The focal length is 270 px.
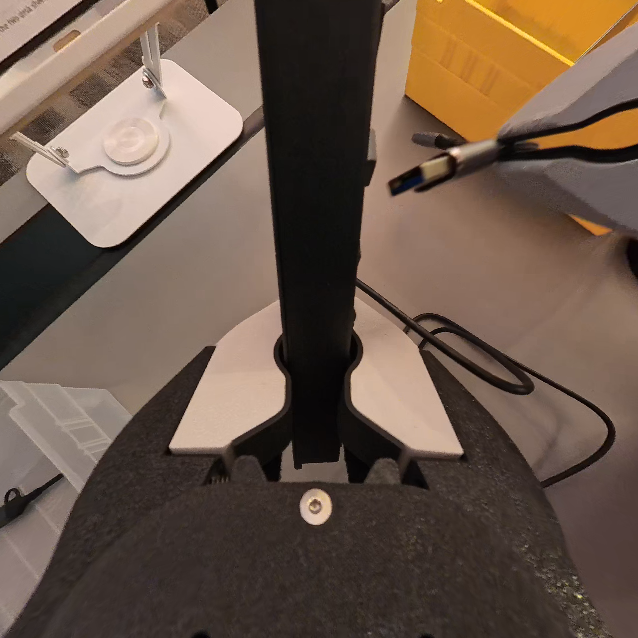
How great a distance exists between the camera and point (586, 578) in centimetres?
21.9

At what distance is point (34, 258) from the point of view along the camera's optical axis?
293mm

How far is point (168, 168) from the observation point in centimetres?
30.6

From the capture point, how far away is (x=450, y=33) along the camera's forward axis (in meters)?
0.236

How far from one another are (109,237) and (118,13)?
190 mm

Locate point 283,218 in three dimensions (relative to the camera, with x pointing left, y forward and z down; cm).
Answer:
(0.8, 6.0, -2.3)

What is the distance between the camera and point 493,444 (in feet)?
0.212

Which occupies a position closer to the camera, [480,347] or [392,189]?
[392,189]

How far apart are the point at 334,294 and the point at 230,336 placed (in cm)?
4.7

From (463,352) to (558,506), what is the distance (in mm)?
148

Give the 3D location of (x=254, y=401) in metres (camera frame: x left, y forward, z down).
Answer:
(0.018, 0.074, 0.023)

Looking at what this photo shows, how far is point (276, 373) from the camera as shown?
8.3 cm

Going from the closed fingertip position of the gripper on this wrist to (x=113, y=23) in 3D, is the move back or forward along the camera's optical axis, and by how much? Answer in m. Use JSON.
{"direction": "forward", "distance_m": 0.024}

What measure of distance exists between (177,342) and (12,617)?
26.1 centimetres

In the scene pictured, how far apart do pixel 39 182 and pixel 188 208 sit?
0.588 ft

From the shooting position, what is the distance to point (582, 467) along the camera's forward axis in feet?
0.728

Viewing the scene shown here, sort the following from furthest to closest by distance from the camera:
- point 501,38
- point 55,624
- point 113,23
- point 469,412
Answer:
point 501,38, point 113,23, point 469,412, point 55,624

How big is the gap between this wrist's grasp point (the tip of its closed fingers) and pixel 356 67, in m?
0.104

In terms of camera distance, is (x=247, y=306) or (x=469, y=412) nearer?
(x=469, y=412)

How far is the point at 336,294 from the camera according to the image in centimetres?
7.2

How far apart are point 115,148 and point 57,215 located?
10.0 centimetres

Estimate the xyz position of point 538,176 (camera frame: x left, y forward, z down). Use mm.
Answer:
(-75, 91, -49)

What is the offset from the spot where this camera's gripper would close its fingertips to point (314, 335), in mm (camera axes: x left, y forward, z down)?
(0, -64, 13)

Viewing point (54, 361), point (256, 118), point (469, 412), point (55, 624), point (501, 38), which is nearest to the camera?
point (55, 624)

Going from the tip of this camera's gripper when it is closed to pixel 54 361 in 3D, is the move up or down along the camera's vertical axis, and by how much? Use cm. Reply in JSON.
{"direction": "down", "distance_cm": 5.1}

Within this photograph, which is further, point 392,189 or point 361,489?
point 392,189

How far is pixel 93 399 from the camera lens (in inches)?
9.18
